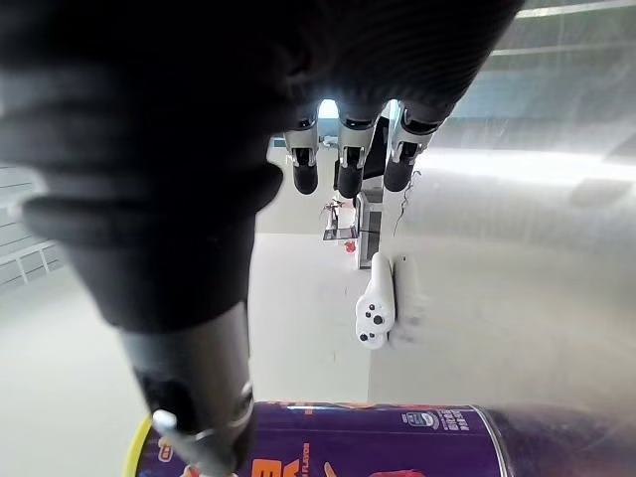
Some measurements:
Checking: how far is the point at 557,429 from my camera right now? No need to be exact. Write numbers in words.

Sixteen centimetres.

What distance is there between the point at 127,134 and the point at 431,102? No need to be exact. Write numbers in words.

Seven centimetres.

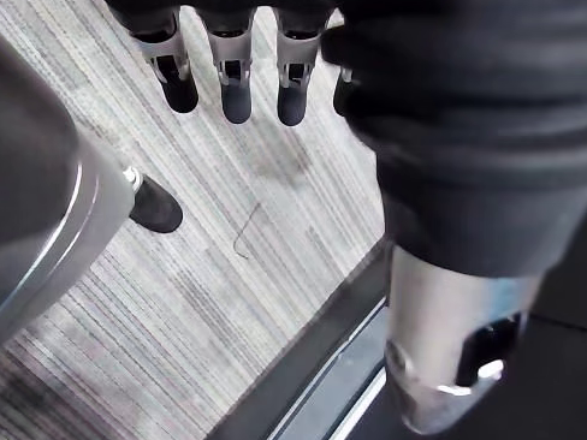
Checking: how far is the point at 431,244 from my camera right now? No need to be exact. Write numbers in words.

Eight centimetres.

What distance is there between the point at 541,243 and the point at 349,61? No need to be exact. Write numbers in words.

Five centimetres.

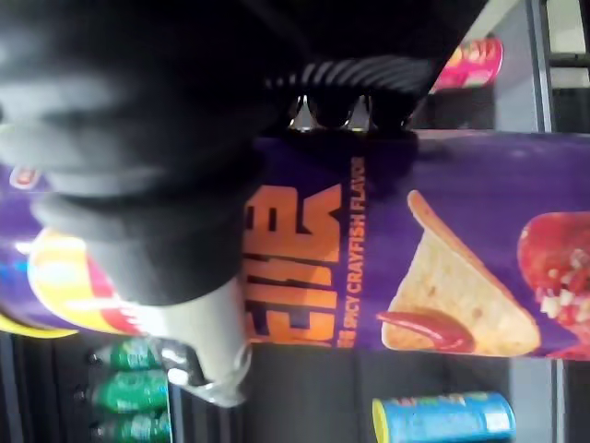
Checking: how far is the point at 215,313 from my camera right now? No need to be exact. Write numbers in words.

Seven centimetres.

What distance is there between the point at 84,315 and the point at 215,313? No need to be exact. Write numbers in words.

Five centimetres.

